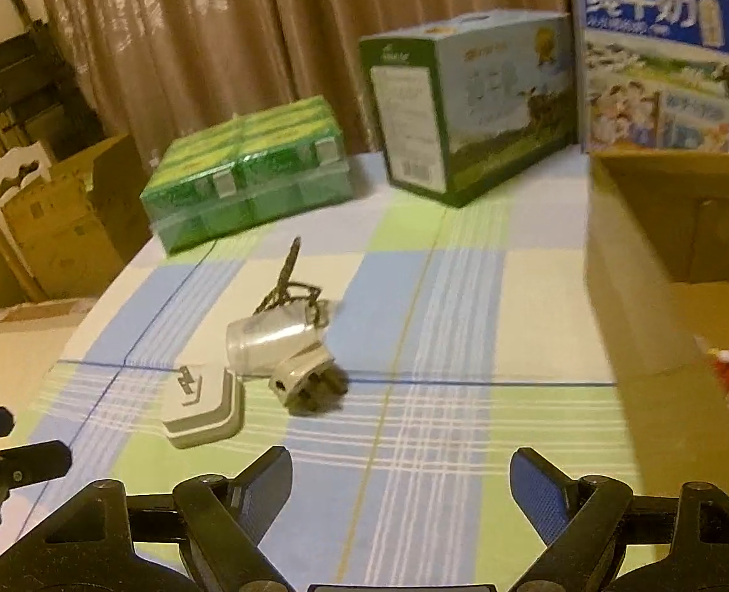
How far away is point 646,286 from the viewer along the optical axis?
0.702ft

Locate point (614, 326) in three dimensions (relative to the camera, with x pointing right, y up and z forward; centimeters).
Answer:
(16.9, -1.8, 29.1)

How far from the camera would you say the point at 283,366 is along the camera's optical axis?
33.1 cm

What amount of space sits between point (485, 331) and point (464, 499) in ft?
0.495

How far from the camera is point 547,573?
57 mm

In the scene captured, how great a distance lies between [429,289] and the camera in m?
0.433

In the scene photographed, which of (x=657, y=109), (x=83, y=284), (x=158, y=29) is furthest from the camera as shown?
(x=158, y=29)

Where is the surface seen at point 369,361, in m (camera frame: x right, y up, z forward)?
(0.004, -0.052, 0.376)

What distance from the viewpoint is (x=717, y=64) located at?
37.3 centimetres

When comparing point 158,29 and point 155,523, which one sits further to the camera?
point 158,29

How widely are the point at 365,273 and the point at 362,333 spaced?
8.8 centimetres

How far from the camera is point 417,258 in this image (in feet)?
1.555

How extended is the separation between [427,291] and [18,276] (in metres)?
1.389

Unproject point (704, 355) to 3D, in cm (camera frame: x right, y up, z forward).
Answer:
(13.0, -2.0, 14.7)

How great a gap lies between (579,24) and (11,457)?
68.7 cm

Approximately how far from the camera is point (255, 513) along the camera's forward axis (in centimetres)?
9.9

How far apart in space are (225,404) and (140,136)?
1.724 meters

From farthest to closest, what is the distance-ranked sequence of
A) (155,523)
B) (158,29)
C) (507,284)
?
(158,29) > (507,284) > (155,523)

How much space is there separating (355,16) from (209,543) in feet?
5.014

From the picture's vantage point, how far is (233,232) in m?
0.603

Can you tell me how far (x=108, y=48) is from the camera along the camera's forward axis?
1481 millimetres

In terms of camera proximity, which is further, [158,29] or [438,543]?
[158,29]

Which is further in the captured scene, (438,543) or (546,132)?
(546,132)
